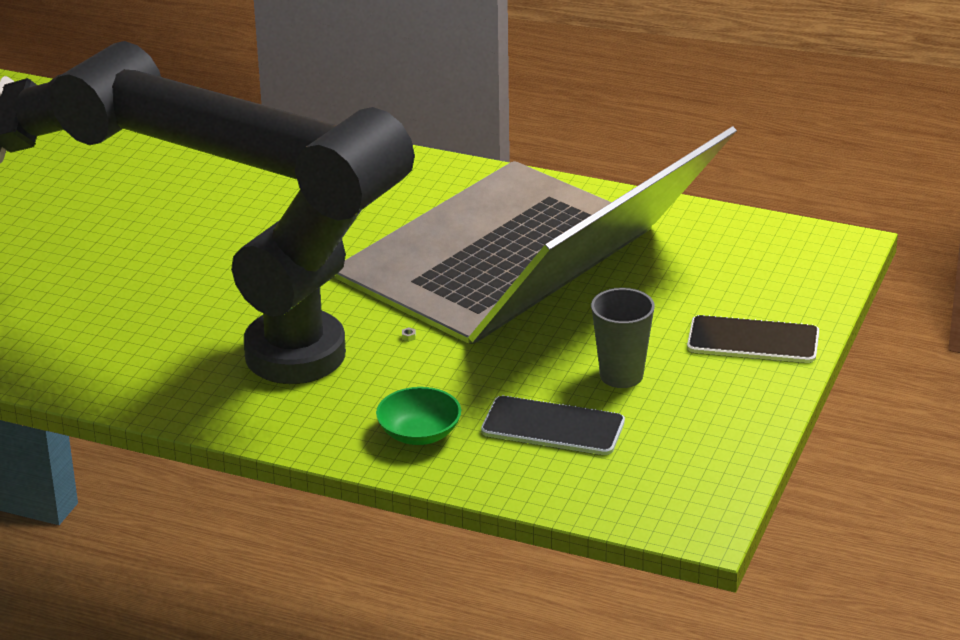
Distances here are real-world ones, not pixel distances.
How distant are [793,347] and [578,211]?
1.281 ft

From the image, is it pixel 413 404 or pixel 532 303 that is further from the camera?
pixel 532 303

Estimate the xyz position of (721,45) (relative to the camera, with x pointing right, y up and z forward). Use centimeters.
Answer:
(50.8, 57.7, 516.5)

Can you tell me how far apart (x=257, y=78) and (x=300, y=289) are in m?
2.353

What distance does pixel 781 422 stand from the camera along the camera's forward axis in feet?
9.128

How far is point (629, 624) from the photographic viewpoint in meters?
3.644

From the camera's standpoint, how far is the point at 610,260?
10.074ft

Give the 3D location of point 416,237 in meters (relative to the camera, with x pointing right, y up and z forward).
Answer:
(-0.080, 0.104, 3.101)

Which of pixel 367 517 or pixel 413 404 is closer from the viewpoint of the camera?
pixel 413 404

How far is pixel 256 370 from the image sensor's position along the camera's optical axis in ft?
9.404

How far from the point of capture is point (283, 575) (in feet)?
12.308

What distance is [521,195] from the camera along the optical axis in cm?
318.2

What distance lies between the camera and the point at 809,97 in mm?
4972

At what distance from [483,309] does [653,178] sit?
0.877 feet

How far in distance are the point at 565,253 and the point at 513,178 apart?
1.294ft

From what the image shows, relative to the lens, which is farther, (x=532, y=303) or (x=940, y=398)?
(x=940, y=398)

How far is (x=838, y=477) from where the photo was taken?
154.74 inches
